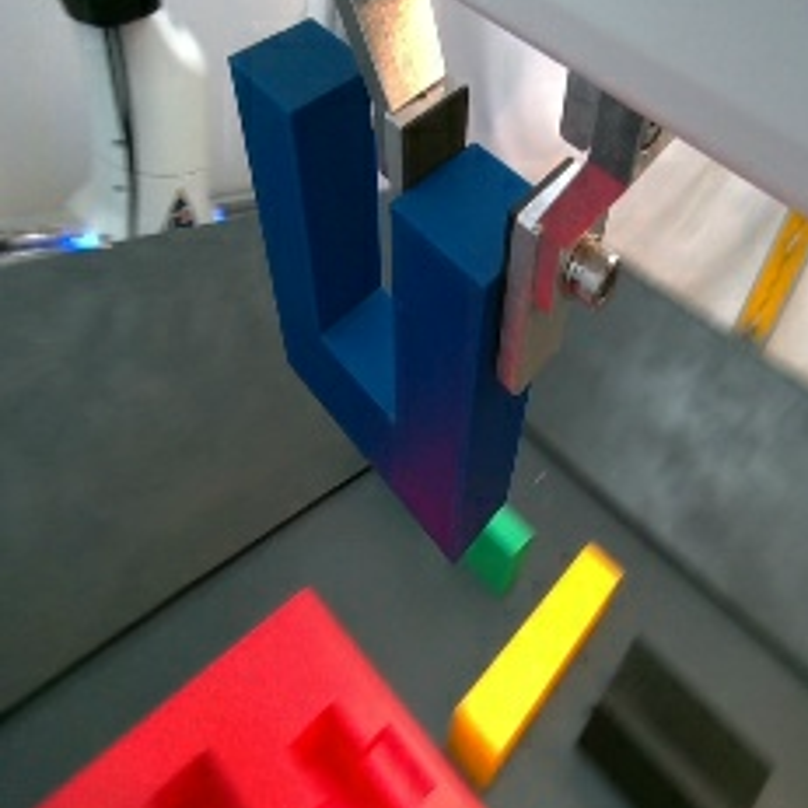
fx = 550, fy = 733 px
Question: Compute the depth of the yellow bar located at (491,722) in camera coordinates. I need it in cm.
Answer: About 38.1 cm.

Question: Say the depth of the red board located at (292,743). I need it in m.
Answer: Depth: 0.323 m.

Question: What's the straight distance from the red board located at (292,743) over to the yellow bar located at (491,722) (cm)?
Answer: Straight line: 13.8 cm.

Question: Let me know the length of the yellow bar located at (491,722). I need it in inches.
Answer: 8.1 in end to end.

